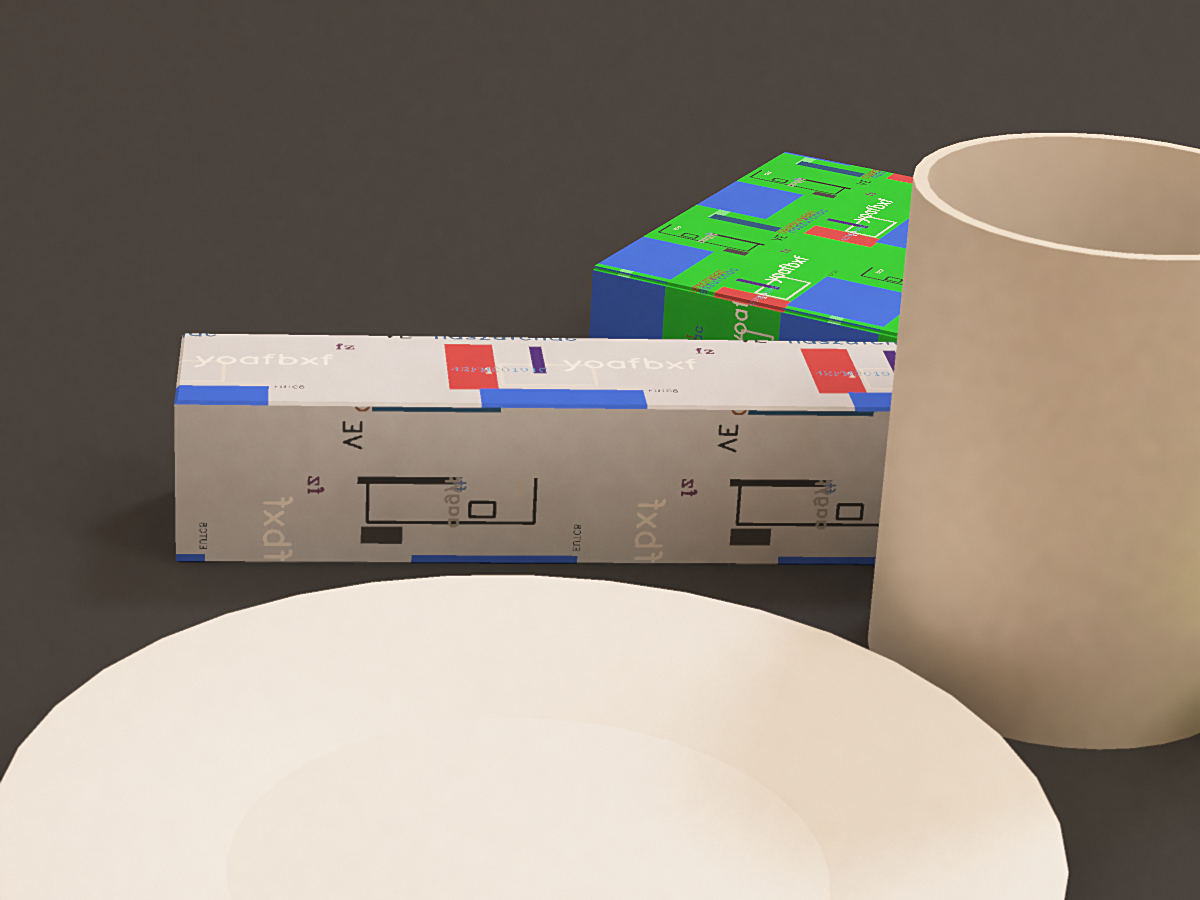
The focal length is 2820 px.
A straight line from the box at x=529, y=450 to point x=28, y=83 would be 43.1 centimeters long.
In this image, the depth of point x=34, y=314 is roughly 81.6 centimeters.
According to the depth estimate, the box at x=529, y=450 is 66.7 centimeters from the camera.
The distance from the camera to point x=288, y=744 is 58.1 centimeters.
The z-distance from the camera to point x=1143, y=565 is 59.2 centimeters.
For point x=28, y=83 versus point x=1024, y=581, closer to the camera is point x=1024, y=581.
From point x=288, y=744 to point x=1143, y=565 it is 18.3 centimeters.
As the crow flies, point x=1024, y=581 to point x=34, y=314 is 34.2 centimeters.
